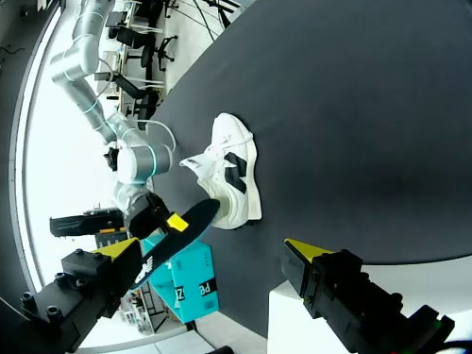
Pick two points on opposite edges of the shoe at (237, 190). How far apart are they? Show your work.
True size ≈ 22.0 cm
Opposite edges: (211, 140), (253, 219)
Apparent size = √((253 − 211)² + (219 − 140)²) = 89 px
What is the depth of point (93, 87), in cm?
312.8
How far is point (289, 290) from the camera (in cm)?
24.6
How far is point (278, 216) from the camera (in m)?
0.422
